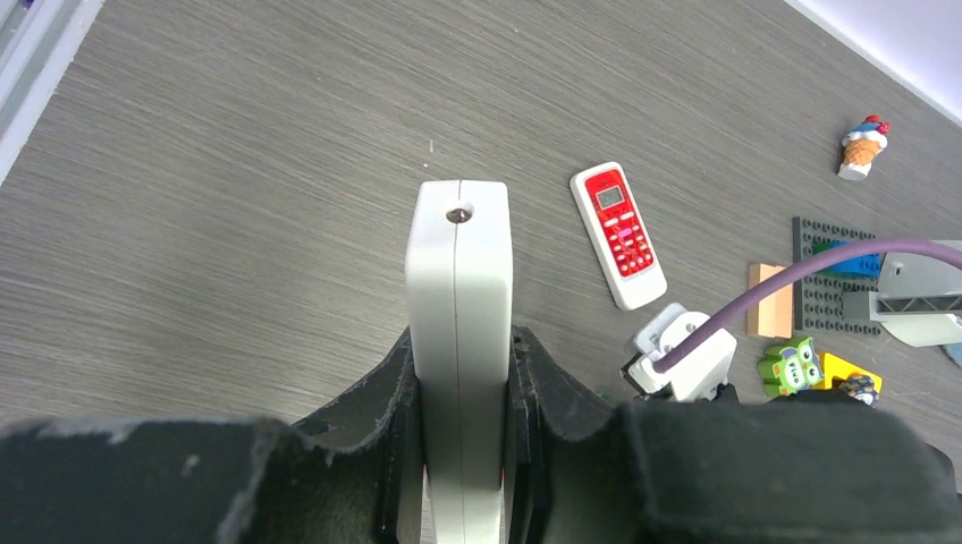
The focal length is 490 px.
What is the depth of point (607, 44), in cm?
48.5
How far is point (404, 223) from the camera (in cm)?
39.0
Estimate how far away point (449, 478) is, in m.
0.120
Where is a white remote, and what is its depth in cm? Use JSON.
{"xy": [599, 186], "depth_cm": 44.2}
